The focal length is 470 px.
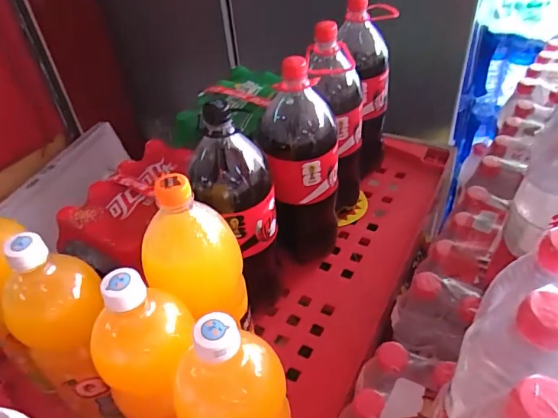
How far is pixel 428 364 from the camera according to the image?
49.0cm

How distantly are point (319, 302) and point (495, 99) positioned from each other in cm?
86.8

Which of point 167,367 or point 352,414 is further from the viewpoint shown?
point 352,414

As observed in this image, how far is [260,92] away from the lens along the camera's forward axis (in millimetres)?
840

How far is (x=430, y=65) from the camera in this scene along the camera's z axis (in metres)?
1.170

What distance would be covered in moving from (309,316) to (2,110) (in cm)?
113.6

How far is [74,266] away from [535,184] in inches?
17.56

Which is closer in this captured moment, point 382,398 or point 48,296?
point 48,296

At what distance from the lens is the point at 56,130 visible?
1516mm

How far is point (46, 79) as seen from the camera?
1.455 meters

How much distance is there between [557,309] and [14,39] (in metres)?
1.496

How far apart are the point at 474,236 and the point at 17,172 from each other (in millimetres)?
1365

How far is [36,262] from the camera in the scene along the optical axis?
38.9 cm

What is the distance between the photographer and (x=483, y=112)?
1290 millimetres

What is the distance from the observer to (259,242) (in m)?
0.574

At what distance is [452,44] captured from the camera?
1.118 m

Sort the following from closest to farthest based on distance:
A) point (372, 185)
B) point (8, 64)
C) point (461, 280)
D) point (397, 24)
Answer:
1. point (461, 280)
2. point (372, 185)
3. point (397, 24)
4. point (8, 64)

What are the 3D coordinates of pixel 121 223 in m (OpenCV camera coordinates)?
(-0.212, 0.020, 0.631)

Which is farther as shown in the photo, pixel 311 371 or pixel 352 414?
pixel 311 371

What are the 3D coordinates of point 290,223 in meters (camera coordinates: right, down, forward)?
(0.017, 0.022, 0.680)

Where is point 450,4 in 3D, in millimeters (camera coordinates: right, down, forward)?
(398, -473, 1084)

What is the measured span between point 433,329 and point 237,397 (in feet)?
1.111

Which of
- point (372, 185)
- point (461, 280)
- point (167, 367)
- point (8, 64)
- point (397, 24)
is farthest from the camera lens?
point (8, 64)
